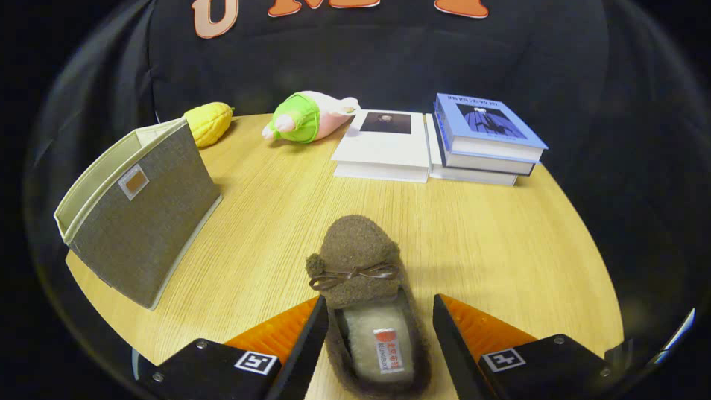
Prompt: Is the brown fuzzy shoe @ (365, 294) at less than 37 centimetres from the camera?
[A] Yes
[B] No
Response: [A]

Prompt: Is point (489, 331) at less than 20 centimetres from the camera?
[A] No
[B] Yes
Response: [B]

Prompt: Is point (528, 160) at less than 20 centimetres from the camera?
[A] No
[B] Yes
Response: [A]

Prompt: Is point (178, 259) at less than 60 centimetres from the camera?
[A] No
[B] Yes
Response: [B]

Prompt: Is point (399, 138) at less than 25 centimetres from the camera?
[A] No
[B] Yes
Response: [A]

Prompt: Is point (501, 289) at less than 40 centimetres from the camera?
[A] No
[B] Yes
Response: [B]

